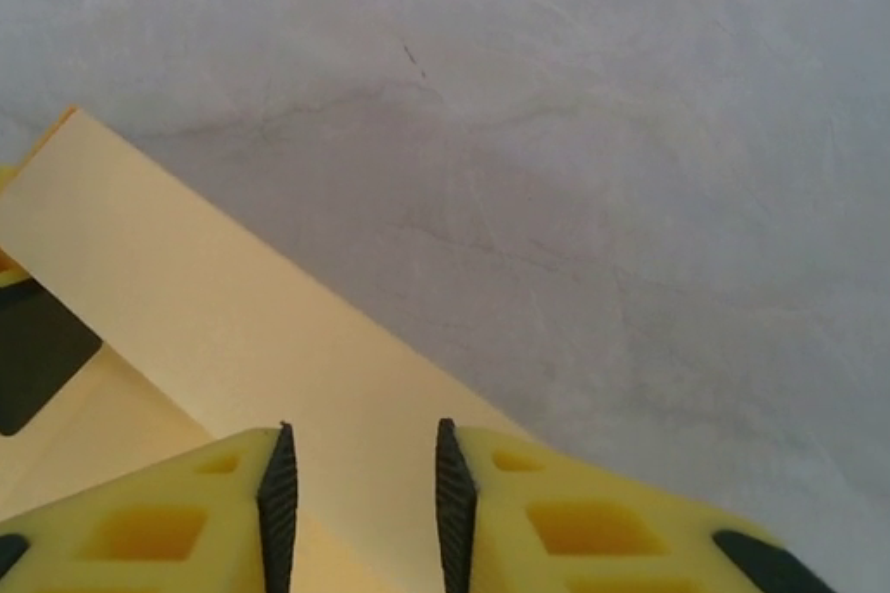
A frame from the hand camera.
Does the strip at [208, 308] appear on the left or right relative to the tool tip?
Left
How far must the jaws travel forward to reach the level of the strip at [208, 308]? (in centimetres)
About 6.3 cm
